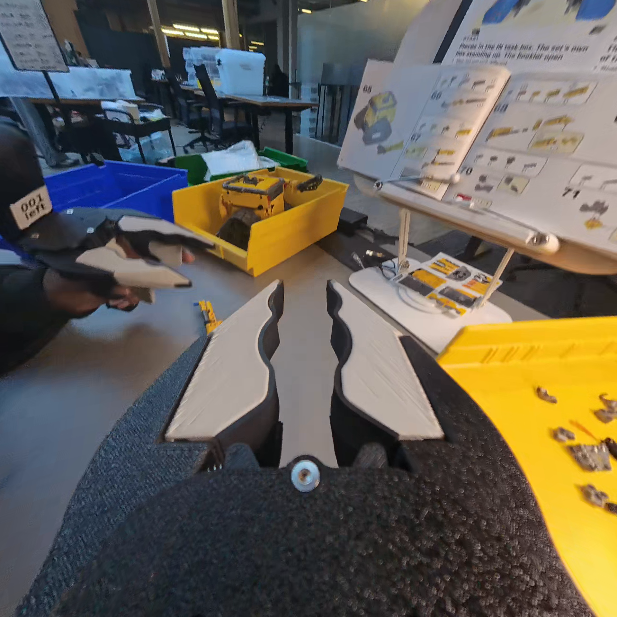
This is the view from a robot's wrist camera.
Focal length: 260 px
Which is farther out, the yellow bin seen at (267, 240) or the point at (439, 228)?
The point at (439, 228)
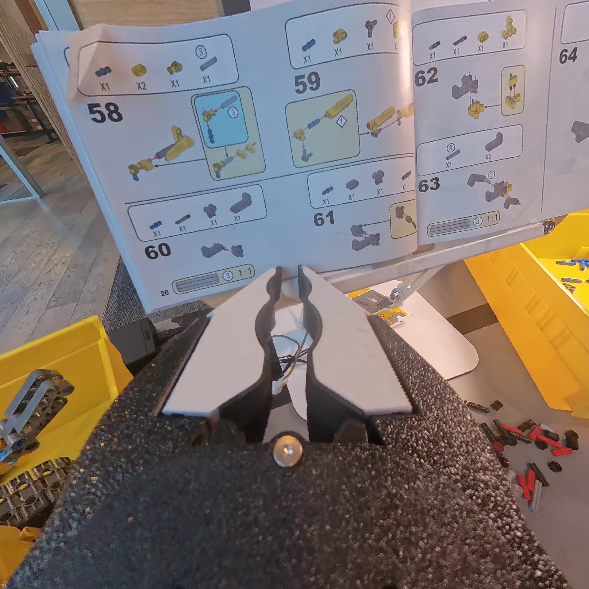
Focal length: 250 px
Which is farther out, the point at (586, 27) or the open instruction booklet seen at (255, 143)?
The point at (586, 27)
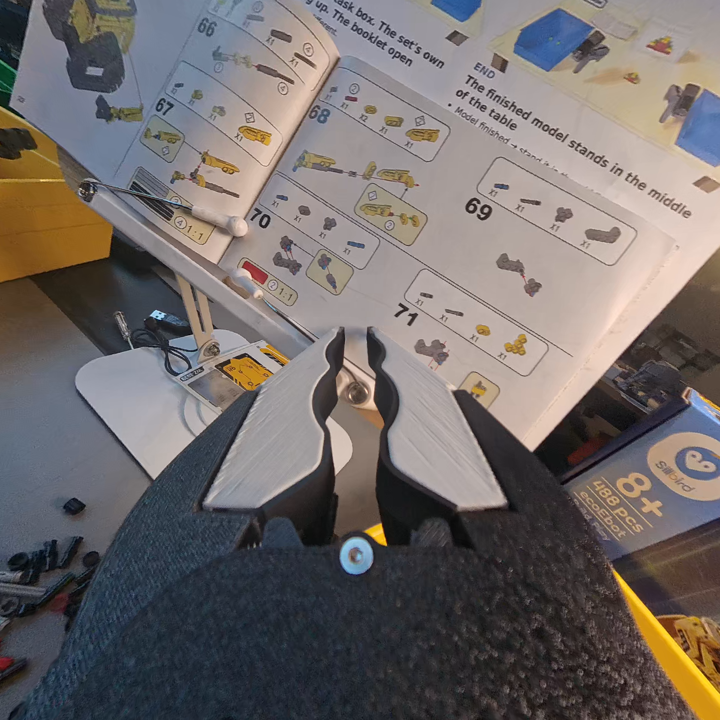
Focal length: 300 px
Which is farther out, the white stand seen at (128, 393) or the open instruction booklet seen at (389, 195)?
The white stand
